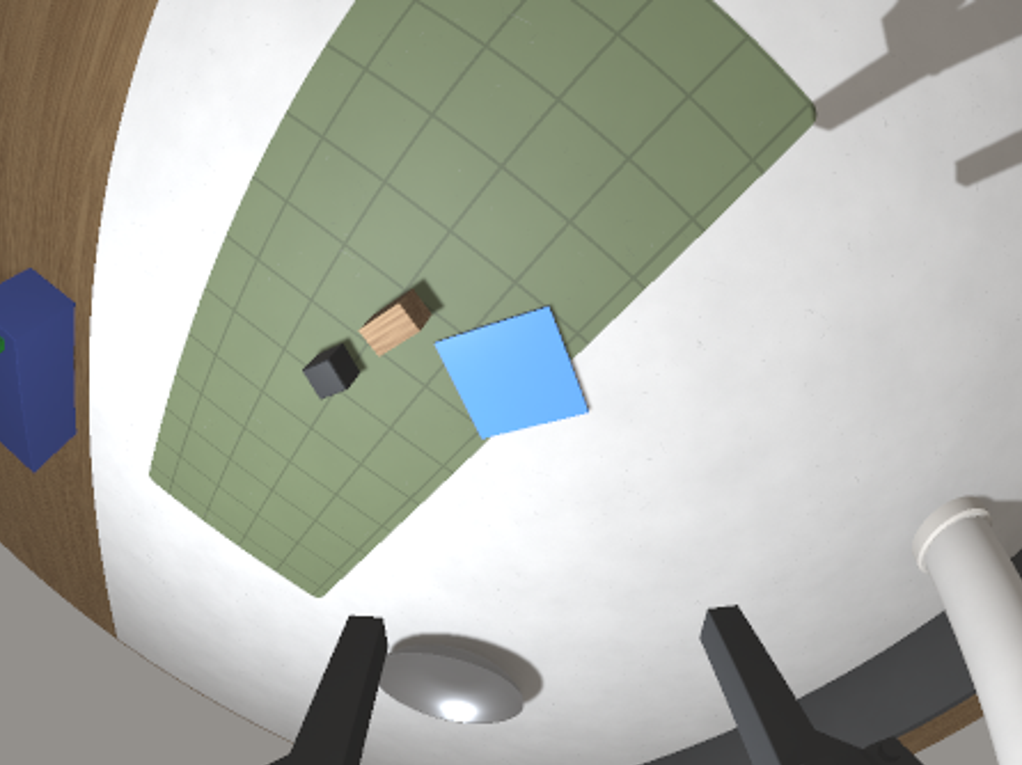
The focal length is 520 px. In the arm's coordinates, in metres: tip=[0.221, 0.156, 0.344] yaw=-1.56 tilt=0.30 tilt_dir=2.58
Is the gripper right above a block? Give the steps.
Block: pixel (395, 324)
Where the gripper would land: (582, 273)
Error right in the picture: about -0.113 m
Error up in the picture: about -0.030 m
Picture right, in the arm's axes = (cos(yaw), sin(yaw)) = (cos(-1.56), sin(-1.56)) = (0.011, -1.000)
Picture up, in the arm's axes = (-sin(yaw), cos(yaw)) = (1.000, 0.011)
Move = error right * picture right + error up * picture up = -0.113 * (0.011, -1.000) + (-0.030) * (1.000, 0.011) = (-0.031, 0.113) m
New position = tip + move = (0.221, 0.156) + (-0.031, 0.113) = (0.190, 0.269) m
Length of the move = sqrt((-0.031)^2 + 0.113^2) = 0.117 m
Lined up (within 0.02 m)? 0.117 >= 0.02, so no
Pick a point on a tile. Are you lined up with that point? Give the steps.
Tile: pixel (514, 374)
Where the gripper would land: (582, 273)
Error right in the picture: about -0.041 m
Error up in the picture: about -0.073 m
Picture right, in the arm's axes = (cos(yaw), sin(yaw)) = (cos(-1.56), sin(-1.56)) = (0.011, -1.000)
Picture up, in the arm's axes = (-sin(yaw), cos(yaw)) = (1.000, 0.011)
Move = error right * picture right + error up * picture up = -0.041 * (0.011, -1.000) + (-0.073) * (1.000, 0.011) = (-0.073, 0.040) m
New position = tip + move = (0.221, 0.156) + (-0.073, 0.040) = (0.148, 0.196) m
Length of the move = sqrt((-0.073)^2 + 0.040^2) = 0.083 m
Lined up (within 0.02 m)? 0.083 >= 0.02, so no
